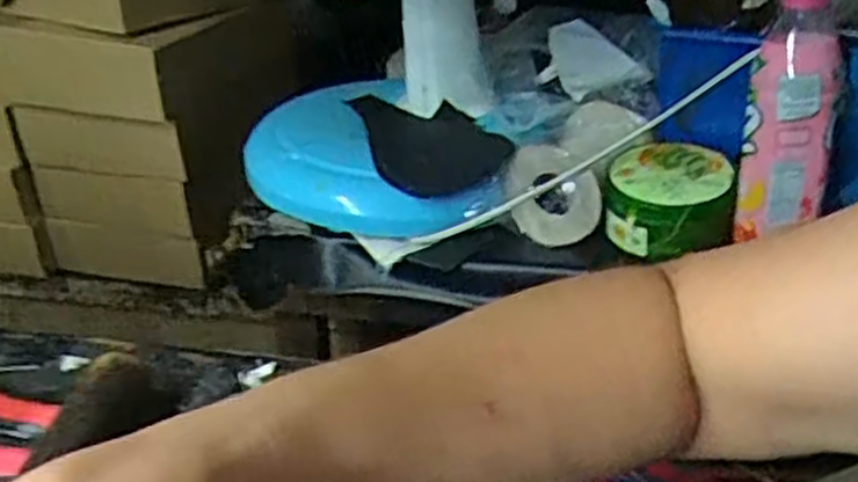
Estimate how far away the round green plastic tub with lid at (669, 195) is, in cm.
68.4
